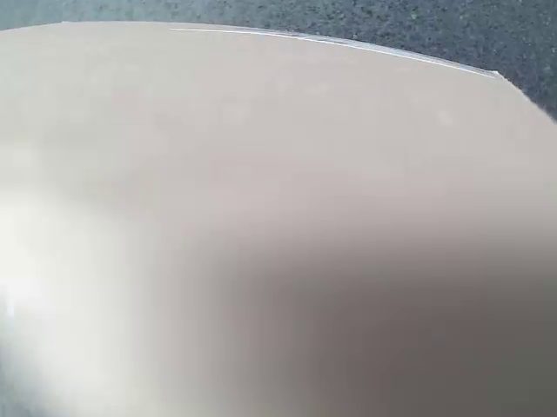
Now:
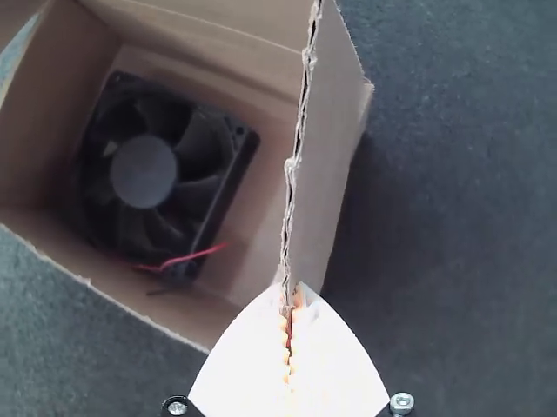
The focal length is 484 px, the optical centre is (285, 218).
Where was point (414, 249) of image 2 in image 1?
out of view
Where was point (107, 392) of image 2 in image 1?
out of view
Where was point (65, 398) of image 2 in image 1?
out of view
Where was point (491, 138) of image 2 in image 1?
out of view
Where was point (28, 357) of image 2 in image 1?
out of view
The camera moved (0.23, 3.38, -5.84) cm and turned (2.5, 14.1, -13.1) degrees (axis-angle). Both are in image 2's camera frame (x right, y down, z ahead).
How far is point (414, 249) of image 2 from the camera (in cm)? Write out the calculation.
Match in image 1: out of view, so can't triangulate
Depth by eye ~ 26.5 cm
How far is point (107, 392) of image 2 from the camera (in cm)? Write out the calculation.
Match in image 1: out of view, so can't triangulate
Depth by eye ~ 28.5 cm
